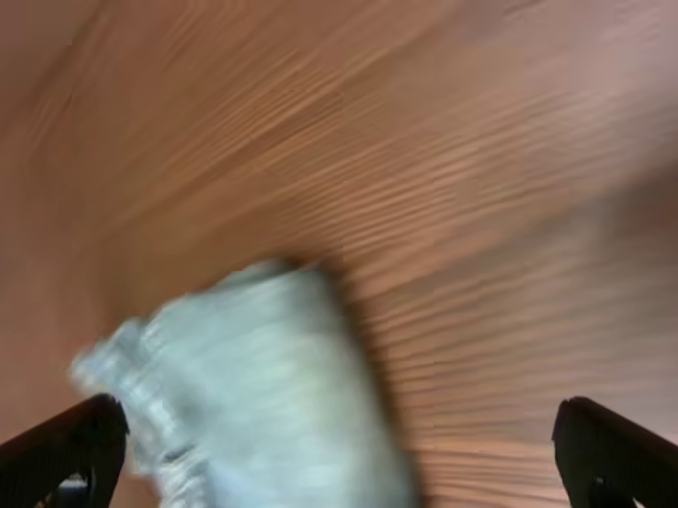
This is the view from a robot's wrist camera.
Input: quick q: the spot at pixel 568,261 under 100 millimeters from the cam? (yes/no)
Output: No
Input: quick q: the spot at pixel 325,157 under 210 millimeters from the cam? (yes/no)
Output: No
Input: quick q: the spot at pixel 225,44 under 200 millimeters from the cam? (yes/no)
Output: No
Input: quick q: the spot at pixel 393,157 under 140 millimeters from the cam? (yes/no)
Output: No
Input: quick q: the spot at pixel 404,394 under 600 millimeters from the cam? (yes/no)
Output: Yes
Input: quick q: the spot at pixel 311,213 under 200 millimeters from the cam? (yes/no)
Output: No
